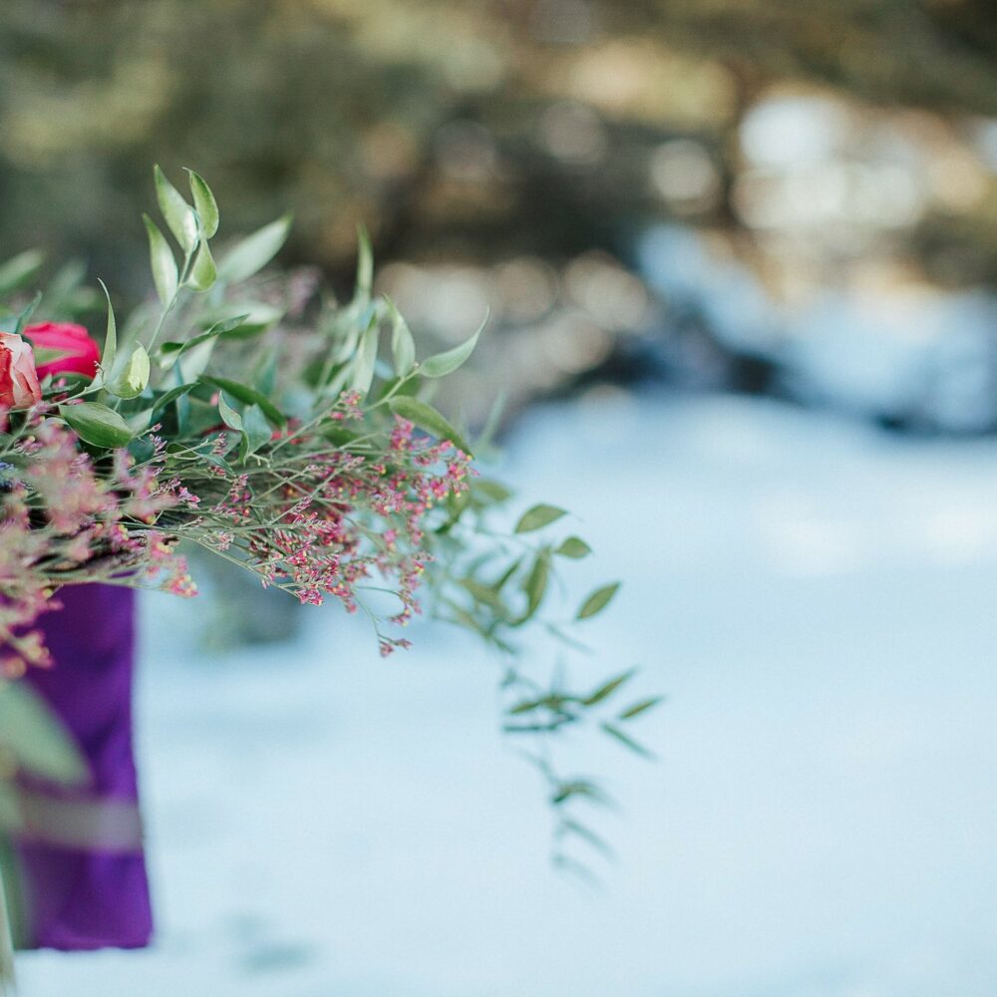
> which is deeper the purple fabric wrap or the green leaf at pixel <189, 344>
the purple fabric wrap
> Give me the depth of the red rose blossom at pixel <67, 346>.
approx. 91.6 cm
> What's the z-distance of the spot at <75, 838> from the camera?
approx. 100.4 cm
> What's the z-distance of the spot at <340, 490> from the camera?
approx. 89.7 cm
